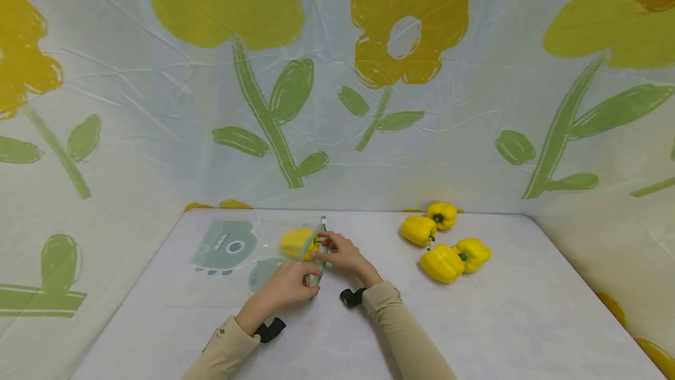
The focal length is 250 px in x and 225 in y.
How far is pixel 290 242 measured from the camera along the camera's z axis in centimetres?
55.4

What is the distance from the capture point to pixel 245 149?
0.55m

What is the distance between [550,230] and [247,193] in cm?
81.6

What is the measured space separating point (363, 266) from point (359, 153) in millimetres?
267

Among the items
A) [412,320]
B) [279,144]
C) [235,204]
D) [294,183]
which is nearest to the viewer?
[412,320]

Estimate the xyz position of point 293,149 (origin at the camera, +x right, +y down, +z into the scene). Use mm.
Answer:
(-95, -98, 546)

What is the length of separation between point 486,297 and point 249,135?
2.063 ft

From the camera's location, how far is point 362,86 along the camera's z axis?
43.9 centimetres

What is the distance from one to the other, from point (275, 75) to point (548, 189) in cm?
69.2

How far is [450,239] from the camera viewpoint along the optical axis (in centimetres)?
62.9

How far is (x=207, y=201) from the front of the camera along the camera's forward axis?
27.26 inches

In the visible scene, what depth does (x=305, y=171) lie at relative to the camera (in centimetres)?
59.8

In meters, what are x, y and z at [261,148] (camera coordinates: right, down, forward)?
(-0.169, -0.103, 0.555)

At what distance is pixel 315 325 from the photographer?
472 millimetres

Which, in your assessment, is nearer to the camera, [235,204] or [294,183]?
[294,183]

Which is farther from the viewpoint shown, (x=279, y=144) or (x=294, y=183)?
(x=294, y=183)

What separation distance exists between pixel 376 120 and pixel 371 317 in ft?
1.37

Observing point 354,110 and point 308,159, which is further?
point 308,159

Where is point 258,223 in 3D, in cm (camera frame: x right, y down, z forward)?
(-21.1, 10.0, 66.5)

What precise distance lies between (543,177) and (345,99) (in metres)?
0.51

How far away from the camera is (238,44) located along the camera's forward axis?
0.39 metres

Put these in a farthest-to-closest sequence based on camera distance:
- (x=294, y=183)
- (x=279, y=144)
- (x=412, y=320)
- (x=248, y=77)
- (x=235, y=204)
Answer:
(x=235, y=204), (x=294, y=183), (x=279, y=144), (x=248, y=77), (x=412, y=320)

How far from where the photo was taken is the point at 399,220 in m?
0.70
